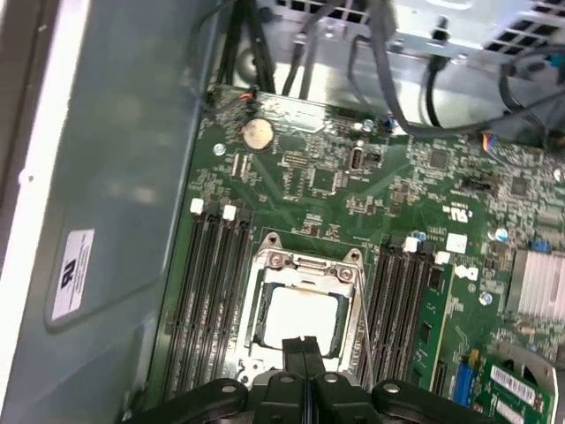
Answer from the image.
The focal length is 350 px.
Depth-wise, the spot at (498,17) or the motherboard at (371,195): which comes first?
The spot at (498,17).
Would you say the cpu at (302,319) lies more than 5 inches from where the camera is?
Yes.
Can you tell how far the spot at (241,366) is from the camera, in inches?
9.0 inches.
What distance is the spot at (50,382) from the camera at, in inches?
4.7 inches.
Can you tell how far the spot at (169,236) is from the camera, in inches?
8.8 inches.
